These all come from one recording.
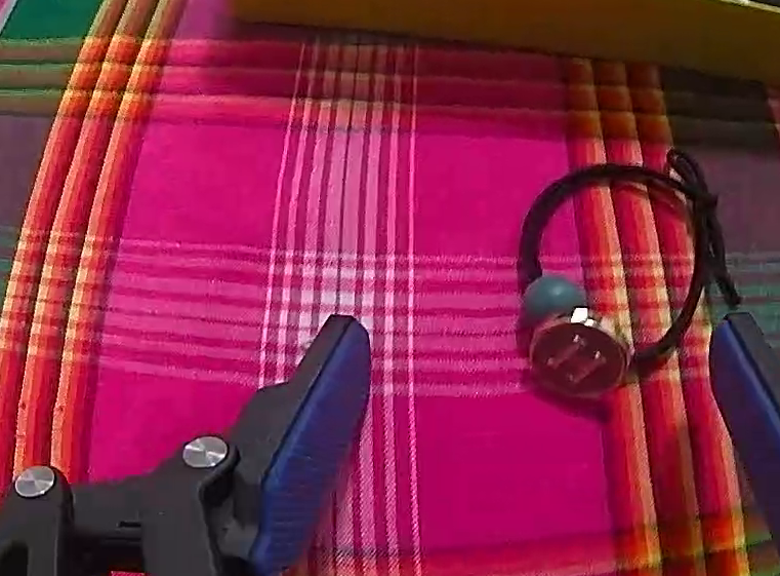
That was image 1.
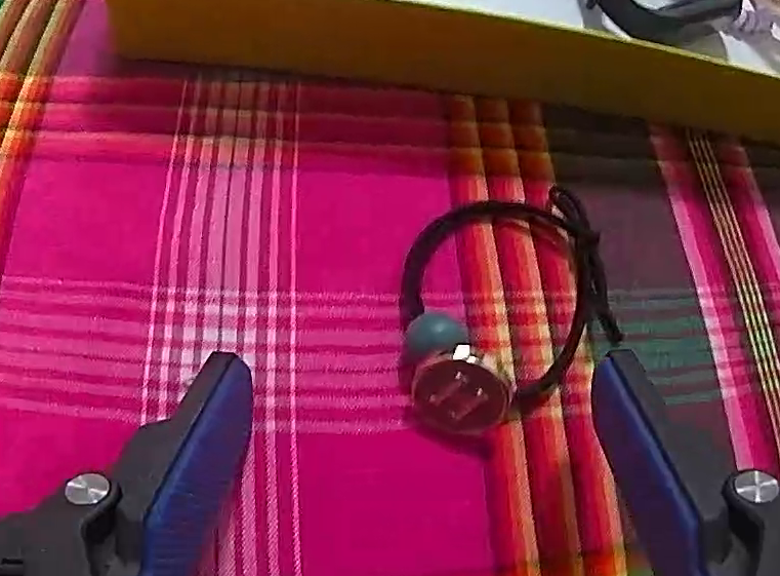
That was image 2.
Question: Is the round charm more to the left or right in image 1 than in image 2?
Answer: right

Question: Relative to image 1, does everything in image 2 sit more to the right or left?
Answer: left

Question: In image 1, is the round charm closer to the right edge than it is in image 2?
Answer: yes

